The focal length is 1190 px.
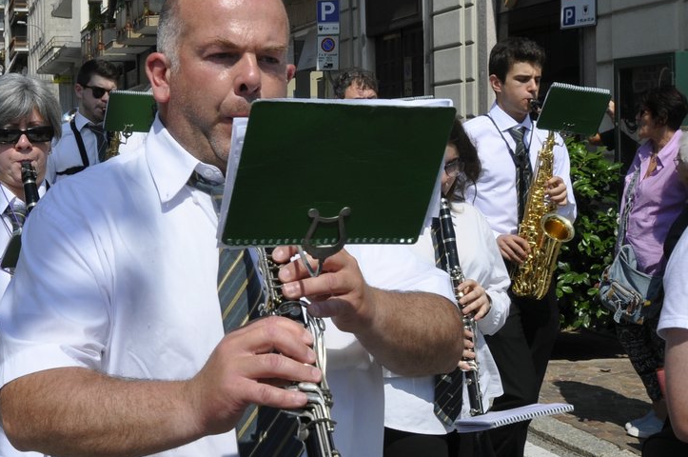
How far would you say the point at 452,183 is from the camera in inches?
180

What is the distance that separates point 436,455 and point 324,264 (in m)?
2.12

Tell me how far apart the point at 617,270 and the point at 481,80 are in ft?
33.3

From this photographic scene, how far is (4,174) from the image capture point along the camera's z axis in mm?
4019

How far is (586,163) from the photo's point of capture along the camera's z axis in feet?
30.7

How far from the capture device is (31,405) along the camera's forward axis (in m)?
1.99

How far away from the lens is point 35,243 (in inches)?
83.2

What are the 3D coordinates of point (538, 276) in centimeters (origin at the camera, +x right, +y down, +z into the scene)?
(91, 23, 570)

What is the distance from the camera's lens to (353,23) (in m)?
21.7

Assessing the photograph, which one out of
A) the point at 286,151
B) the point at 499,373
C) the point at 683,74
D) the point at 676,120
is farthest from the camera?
the point at 683,74

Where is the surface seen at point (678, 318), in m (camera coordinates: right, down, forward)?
(0.69, 0.19, 2.53)

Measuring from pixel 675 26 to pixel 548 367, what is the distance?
4853 millimetres

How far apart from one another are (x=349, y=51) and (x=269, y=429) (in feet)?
65.1

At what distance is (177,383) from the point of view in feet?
6.37

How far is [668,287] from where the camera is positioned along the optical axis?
2.62m

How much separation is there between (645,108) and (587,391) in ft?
7.32

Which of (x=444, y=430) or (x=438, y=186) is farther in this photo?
(x=444, y=430)

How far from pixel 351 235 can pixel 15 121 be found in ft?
7.81

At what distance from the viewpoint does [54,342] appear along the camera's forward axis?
2.05m

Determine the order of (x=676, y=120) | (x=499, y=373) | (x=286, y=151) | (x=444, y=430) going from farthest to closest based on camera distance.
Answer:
(x=676, y=120) > (x=499, y=373) > (x=444, y=430) > (x=286, y=151)

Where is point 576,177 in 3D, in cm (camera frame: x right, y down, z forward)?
(177, -39, 925)

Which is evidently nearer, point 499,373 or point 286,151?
point 286,151

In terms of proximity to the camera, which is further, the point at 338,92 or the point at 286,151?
the point at 338,92
